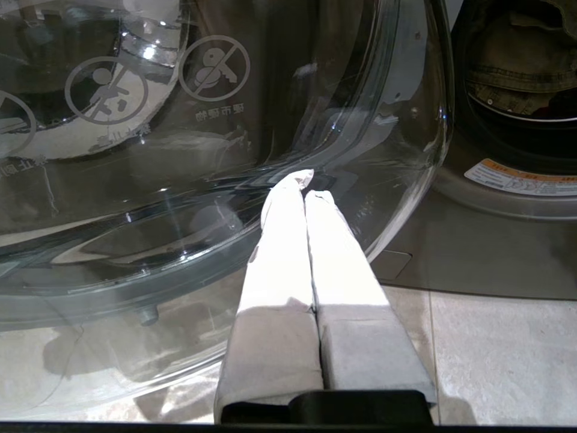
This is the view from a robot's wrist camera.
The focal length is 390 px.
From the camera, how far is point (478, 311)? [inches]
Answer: 31.6 inches
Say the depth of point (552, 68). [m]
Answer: 0.578 metres
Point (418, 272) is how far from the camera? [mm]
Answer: 739 millimetres
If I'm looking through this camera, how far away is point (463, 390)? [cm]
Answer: 71.3 centimetres
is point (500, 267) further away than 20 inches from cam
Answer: yep
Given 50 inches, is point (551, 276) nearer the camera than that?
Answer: yep
